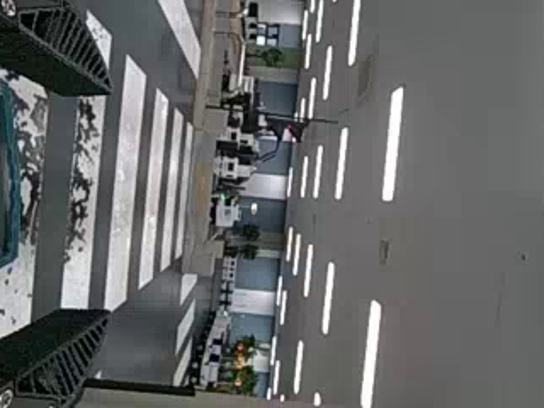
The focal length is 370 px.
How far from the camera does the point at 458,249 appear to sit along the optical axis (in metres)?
2.769

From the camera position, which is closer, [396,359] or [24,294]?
[24,294]

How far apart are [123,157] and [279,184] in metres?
11.518

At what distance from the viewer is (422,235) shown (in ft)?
10.992

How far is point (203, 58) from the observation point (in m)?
6.240

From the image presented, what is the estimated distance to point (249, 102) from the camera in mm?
8883

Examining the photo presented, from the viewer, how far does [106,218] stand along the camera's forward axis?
289.6 centimetres

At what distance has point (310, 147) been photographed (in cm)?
1020.7

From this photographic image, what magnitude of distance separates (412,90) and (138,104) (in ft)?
9.136

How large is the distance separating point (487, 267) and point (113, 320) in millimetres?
3000

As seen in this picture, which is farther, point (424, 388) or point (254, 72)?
point (254, 72)

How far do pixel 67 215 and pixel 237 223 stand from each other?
12.289 metres

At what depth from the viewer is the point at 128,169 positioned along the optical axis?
3.286m

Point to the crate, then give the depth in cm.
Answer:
(12, 182), 39.6 cm

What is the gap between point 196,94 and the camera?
6.206m

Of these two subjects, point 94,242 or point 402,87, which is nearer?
point 94,242

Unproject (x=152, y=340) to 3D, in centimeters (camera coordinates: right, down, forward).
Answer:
(-158.6, 181.0, 477.5)

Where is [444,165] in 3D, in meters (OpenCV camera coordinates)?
(1.409, -0.315, 3.100)
